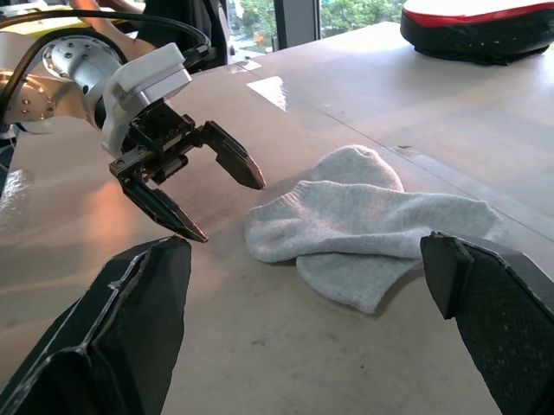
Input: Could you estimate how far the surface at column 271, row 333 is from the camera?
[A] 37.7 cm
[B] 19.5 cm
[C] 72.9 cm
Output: B
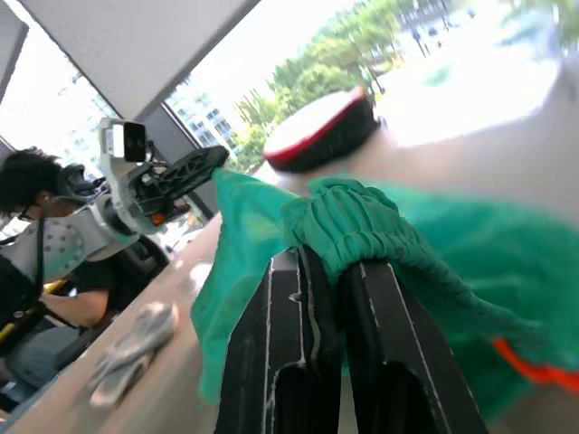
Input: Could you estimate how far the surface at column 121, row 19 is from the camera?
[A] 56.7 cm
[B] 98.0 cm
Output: B
